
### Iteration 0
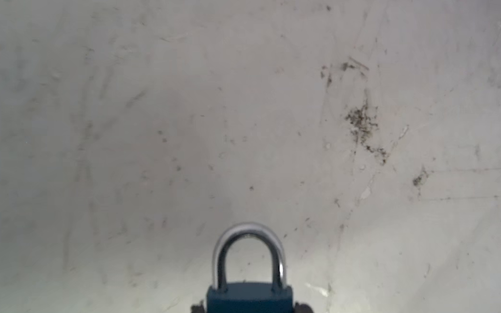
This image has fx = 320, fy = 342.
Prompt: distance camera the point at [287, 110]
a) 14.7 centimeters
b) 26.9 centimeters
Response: a

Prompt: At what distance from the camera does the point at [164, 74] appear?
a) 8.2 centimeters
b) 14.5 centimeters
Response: b

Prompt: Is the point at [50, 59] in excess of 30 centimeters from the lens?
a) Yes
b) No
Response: b

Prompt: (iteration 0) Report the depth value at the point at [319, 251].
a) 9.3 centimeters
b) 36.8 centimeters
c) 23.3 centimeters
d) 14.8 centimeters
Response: d

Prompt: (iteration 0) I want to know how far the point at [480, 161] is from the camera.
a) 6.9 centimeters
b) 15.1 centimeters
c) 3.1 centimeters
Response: b


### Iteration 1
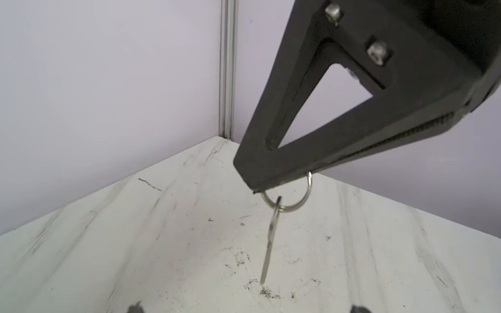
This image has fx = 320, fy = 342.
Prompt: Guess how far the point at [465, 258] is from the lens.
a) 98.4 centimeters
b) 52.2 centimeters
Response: b

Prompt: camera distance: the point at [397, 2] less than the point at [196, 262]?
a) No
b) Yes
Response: b

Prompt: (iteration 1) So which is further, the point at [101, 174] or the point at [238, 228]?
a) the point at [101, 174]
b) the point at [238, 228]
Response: a


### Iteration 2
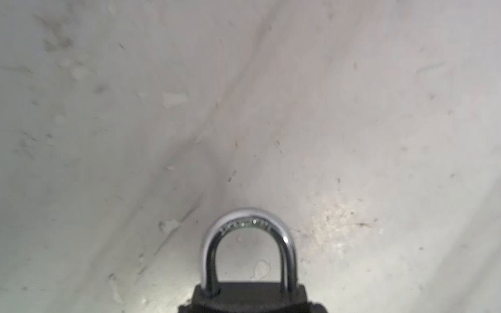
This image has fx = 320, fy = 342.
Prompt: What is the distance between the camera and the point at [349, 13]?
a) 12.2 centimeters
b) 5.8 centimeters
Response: a

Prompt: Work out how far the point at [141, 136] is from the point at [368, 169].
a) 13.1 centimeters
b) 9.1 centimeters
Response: b

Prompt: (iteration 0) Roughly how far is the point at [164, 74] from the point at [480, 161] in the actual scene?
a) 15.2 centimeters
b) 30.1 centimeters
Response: a

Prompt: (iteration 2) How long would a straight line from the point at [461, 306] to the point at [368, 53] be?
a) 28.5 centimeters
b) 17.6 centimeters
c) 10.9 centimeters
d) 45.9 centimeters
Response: c

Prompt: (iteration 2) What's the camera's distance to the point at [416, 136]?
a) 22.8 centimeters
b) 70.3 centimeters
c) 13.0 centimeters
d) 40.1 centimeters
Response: c

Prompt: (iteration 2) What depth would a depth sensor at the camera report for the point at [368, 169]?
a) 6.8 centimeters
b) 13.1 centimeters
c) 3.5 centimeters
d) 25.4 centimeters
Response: b

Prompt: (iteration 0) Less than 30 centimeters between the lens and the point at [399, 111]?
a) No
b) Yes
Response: b

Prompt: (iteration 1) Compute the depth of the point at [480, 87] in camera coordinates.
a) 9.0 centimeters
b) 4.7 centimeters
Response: a

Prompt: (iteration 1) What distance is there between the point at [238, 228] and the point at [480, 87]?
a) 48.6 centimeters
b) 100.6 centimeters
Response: a

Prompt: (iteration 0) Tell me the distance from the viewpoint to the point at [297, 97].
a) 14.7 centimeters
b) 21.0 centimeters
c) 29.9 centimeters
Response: a

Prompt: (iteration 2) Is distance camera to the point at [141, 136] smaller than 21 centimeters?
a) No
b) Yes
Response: b

